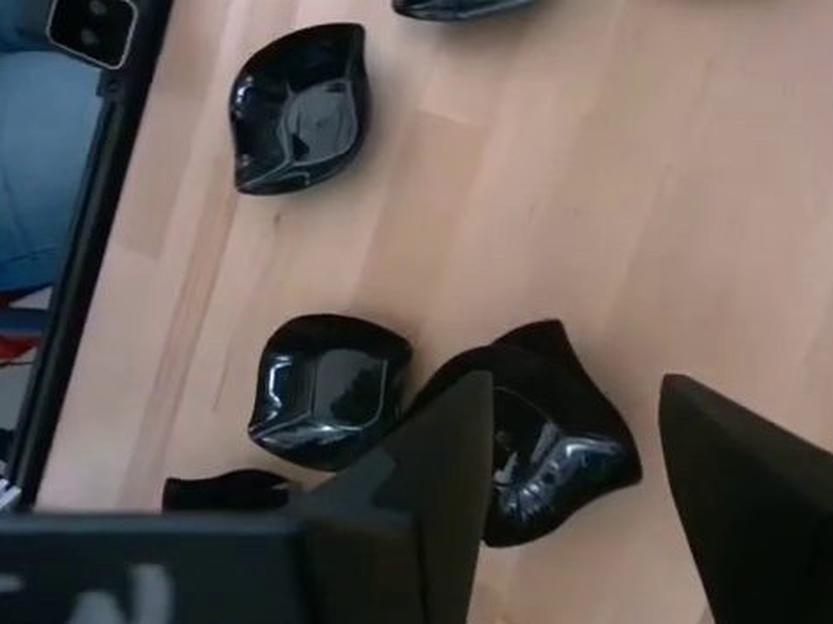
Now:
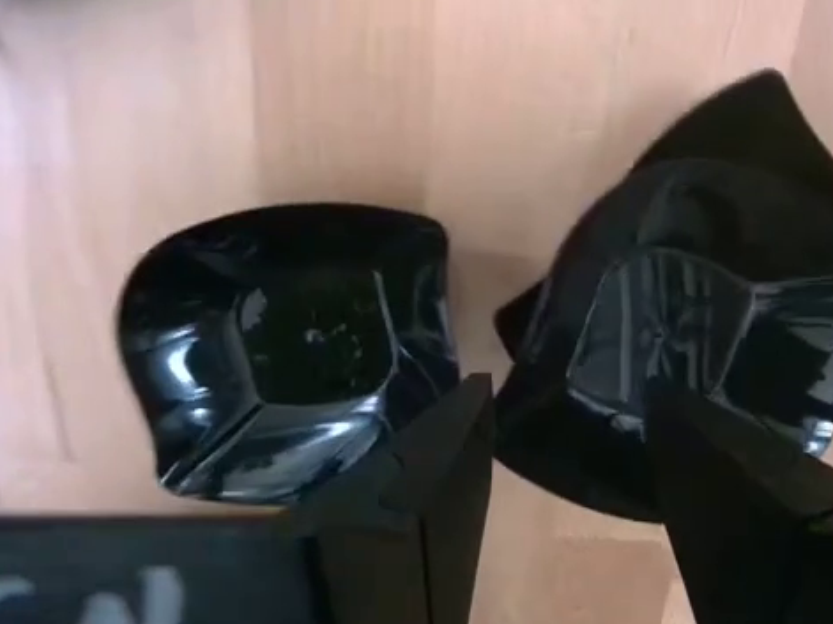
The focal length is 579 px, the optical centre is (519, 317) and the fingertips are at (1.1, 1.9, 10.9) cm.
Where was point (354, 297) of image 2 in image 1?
[371, 372]
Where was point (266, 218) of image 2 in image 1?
[343, 321]
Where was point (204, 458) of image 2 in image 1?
[269, 427]
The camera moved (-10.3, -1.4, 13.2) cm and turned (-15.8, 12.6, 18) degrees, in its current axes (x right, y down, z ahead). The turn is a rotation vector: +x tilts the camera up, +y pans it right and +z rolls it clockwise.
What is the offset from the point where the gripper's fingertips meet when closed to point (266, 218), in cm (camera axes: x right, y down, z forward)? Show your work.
Match in image 1: (343, 321)
Lens distortion: small
Corrected for the turn = (343, 321) rotated by (15.8, -12.6, -18) degrees = (171, 236)
Disparity in x = 171 - 266 = -95 px
Pixels from centre = 171 - 519 = -348 px
Depth = (focal length * move right - pixels from centre * move ahead) / disparity = (579 * (-10.3) - (-348) * 13.2) / (-95) = (-5963.7 - (-4593.6)) / (-95) = -1370.1 / (-95) = 14.4 cm
Right of the camera = (x - centre x) * depth / focal length = (266 - 519) * 14.4 / 579 = -6.3 cm
Down from the camera = (y - centre y) * depth / focal length = (218 - 317) * 14.4 / 579 = -2.5 cm
From the fingertips = (right, down, depth) - fingertips = (-6.3, -2.5, 14.4) - (1.1, 1.9, 10.9) = (-7.4, -4.4, 3.5) cm
Between the fingers? no
